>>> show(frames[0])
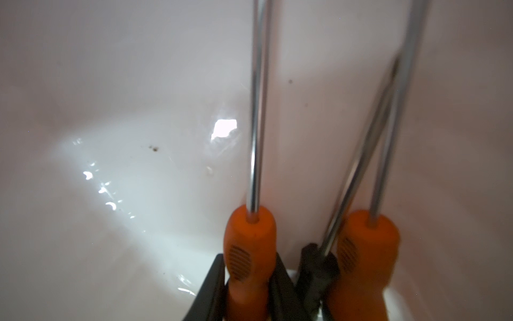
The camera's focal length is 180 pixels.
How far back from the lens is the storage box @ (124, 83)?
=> ~6.8 cm
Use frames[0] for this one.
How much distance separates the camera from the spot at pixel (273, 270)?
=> ~7.6 cm
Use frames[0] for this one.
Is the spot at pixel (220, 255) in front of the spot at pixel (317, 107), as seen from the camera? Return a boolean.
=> false
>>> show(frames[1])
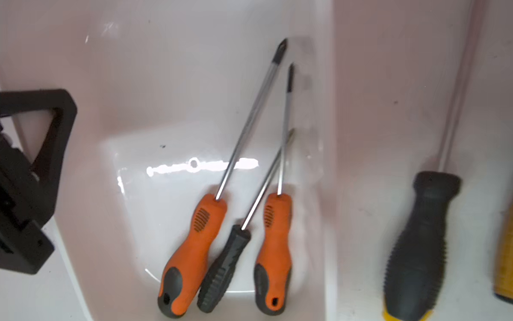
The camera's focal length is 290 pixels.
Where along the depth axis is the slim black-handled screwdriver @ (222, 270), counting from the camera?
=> ~21.1 cm
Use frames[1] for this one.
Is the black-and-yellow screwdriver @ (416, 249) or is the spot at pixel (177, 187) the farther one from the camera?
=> the spot at pixel (177, 187)
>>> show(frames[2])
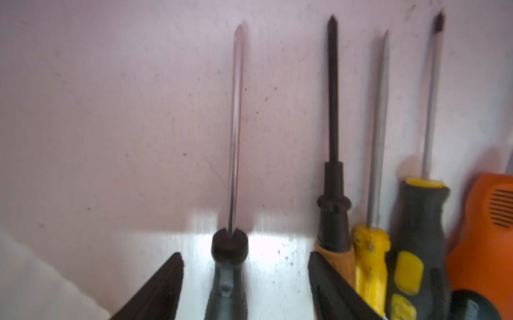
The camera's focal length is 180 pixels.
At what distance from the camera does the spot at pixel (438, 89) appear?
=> ~8.9 cm
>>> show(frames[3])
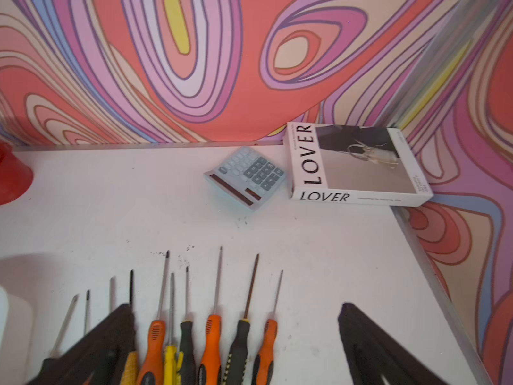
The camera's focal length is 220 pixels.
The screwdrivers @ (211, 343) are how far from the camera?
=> ~28.8 cm
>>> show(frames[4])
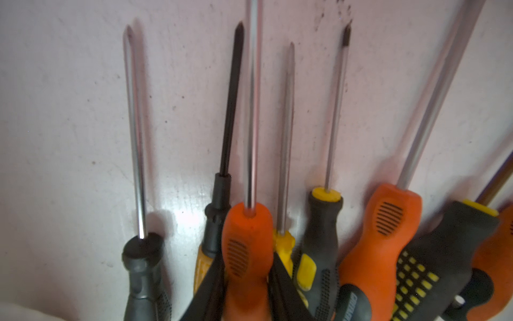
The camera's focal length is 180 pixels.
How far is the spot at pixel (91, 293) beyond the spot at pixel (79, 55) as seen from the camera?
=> ~4.2 cm
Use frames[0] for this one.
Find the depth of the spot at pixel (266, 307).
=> ~7.8 cm
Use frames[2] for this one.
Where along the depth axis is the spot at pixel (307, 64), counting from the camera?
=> ~8.9 cm
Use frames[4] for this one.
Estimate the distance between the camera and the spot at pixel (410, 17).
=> ~8.1 cm
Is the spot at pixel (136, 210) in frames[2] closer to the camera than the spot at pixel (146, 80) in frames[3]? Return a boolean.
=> true
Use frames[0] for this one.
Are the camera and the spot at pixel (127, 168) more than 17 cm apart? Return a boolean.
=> false
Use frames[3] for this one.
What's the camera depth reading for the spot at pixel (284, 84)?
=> ~45.1 cm
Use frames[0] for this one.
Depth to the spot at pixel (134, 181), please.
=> ~8.9 cm
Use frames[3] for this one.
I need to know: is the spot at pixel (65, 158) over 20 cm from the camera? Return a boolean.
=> true
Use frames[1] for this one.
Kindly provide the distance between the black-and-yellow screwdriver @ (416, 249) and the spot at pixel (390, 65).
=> ~11.0 cm
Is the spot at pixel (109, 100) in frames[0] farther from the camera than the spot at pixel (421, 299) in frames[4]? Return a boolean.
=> false
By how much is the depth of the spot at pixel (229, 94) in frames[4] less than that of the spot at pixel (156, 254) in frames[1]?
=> 14.4 cm
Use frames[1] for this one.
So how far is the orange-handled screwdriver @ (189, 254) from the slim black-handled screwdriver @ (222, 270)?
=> ~2.7 cm
